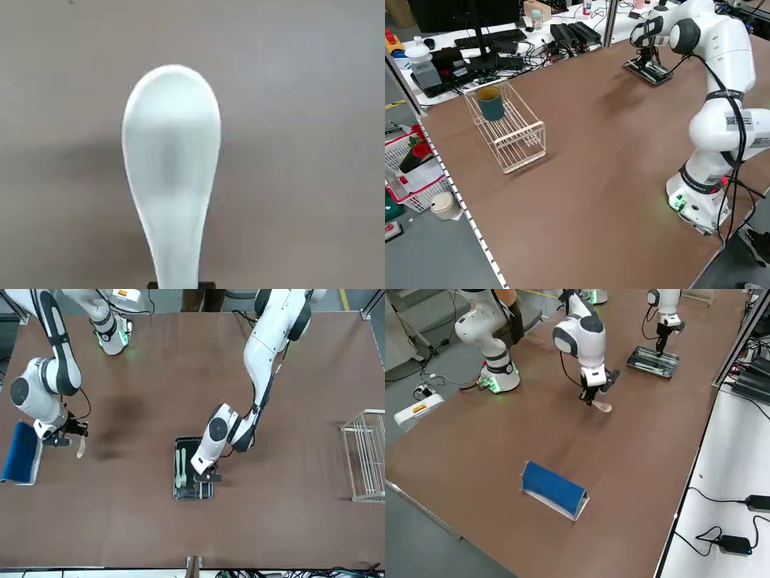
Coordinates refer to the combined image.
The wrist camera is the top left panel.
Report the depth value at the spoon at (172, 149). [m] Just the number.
0.14
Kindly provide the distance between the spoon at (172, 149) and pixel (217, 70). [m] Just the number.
0.15
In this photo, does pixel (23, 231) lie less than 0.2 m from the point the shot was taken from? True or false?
false
